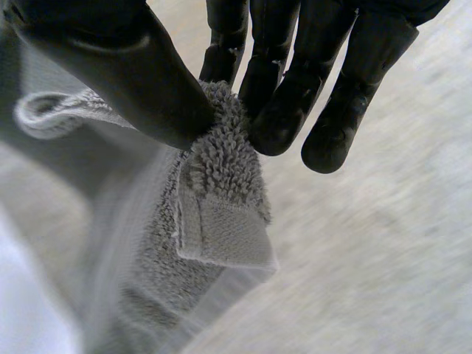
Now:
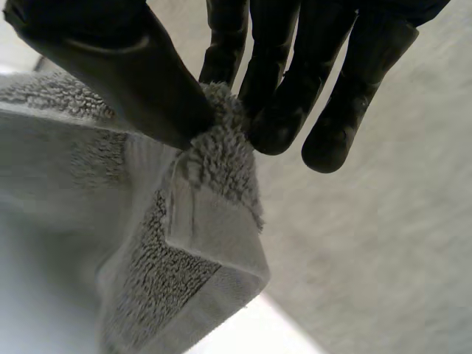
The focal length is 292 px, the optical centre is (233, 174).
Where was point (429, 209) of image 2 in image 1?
out of view
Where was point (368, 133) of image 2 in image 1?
[334, 271]
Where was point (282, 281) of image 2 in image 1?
out of view
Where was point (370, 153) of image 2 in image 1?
[337, 296]
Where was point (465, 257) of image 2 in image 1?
out of view
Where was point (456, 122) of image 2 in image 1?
[427, 270]
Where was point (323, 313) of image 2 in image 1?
out of view
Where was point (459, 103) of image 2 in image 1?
[428, 249]
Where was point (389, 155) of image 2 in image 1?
[357, 301]
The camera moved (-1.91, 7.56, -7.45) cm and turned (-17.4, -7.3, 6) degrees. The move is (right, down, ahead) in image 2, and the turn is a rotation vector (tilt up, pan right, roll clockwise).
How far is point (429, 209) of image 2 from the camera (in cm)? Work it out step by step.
Match in image 1: out of view, so can't triangulate
Depth ≈ 55.4 cm
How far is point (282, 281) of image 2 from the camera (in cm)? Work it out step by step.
Match in image 1: out of view, so can't triangulate
Depth ≈ 65.8 cm
